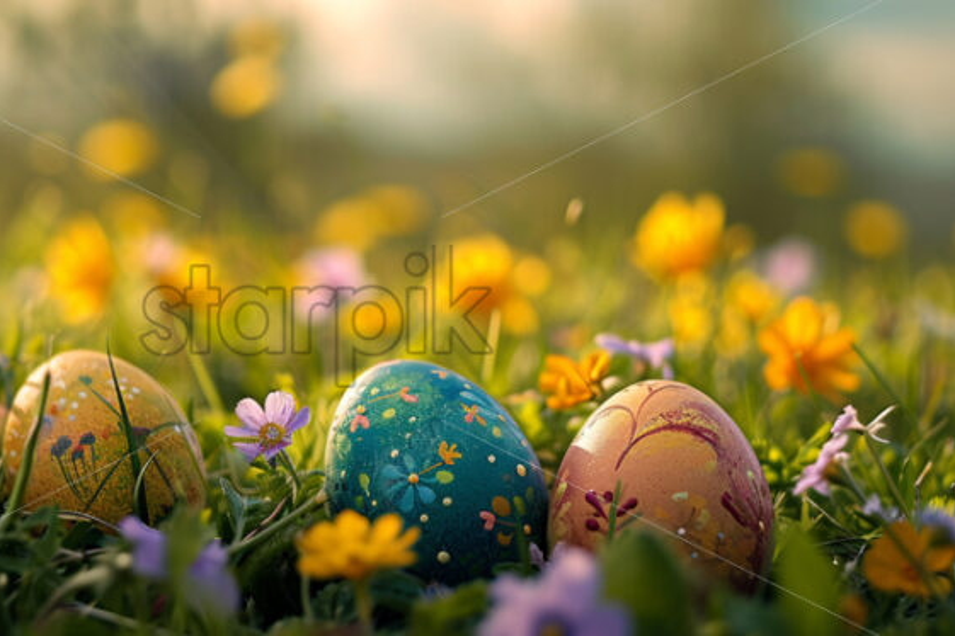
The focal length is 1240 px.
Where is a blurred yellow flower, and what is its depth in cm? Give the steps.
Pixel: (356, 546)
Endpoints: (298, 555), (421, 533)
Apparent size = sqrt((421 - 298)^2 + (555 - 533)^2) = 125 px
True size: about 2.3 cm
Distance = focal length * true size / apparent size = 1240 * 2.3 / 125 = 22.8 cm
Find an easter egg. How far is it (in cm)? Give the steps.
Pixel: (436, 468)
Endpoints: (349, 388), (542, 546)
Apparent size = sqrt((542 - 349)^2 + (546 - 388)^2) = 249 px
True size: about 6.0 cm
Distance = focal length * true size / apparent size = 1240 * 6.0 / 249 = 29.9 cm
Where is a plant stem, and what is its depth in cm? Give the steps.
Pixel: (28, 454)
Endpoints: (5, 524), (50, 373)
Apparent size = sqrt((50 - 5)^2 + (524 - 373)^2) = 158 px
True size: about 3.5 cm
Distance = focal length * true size / apparent size = 1240 * 3.5 / 158 = 27.5 cm
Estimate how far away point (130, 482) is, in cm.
30.4
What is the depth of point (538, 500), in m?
0.300
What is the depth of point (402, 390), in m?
0.310
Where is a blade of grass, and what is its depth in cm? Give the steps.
Pixel: (128, 436)
Endpoints: (108, 337), (148, 524)
Apparent size = sqrt((148 - 108)^2 + (524 - 337)^2) = 191 px
True size: about 4.7 cm
Distance = focal length * true size / apparent size = 1240 * 4.7 / 191 = 30.5 cm
